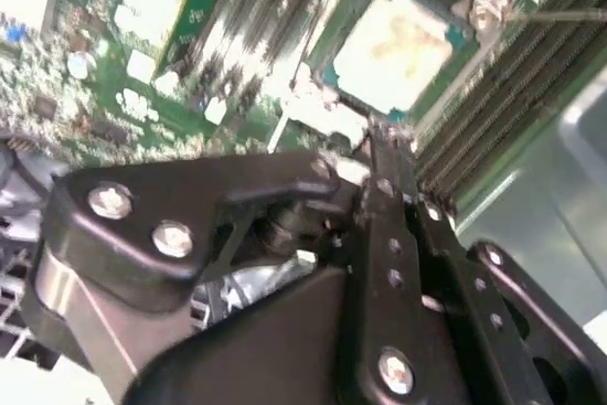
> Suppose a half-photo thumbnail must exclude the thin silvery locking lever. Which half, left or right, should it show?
left
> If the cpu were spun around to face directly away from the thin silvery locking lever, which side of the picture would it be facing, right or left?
left
